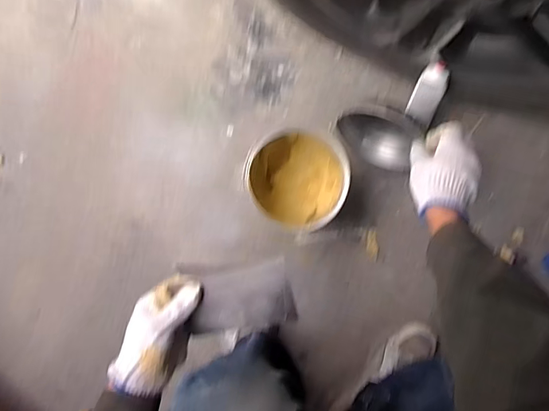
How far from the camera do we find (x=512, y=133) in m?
0.761

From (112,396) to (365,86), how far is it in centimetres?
61.7

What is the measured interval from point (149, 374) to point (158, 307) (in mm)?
69

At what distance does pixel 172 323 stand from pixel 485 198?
59.8 centimetres

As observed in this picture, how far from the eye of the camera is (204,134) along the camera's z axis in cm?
79.8

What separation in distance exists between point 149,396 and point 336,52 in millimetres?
620

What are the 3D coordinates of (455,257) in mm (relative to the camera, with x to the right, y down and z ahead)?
(198, 57, 485)

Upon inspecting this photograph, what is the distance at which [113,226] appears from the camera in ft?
2.610

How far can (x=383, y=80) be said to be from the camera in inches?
30.81

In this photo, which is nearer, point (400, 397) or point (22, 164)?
point (400, 397)

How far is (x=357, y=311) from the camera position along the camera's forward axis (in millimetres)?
793

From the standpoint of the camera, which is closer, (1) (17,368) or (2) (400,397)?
(2) (400,397)

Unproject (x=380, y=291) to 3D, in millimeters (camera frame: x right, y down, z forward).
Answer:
(189, 154, 793)

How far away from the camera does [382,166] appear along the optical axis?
715 mm

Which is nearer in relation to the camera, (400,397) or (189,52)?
(400,397)

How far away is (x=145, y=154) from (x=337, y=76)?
37.1 cm

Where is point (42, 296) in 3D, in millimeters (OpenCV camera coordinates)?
(-417, 163, 795)

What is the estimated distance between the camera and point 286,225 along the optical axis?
0.787m

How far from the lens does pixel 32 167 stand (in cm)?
78.9

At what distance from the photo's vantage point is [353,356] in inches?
30.90

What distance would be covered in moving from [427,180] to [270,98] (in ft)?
1.126
